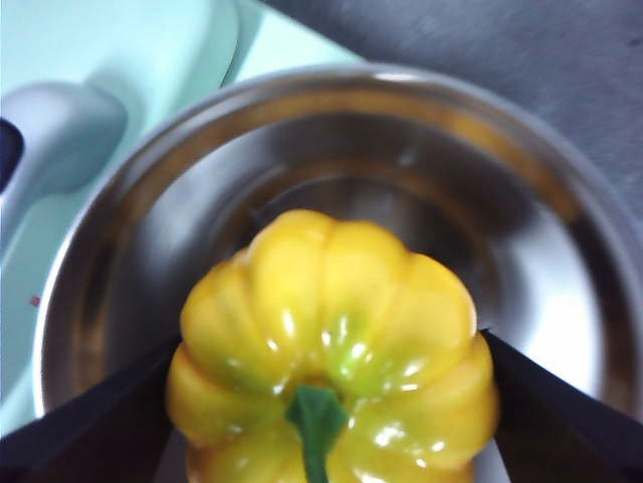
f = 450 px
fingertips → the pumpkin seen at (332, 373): 3.2 cm
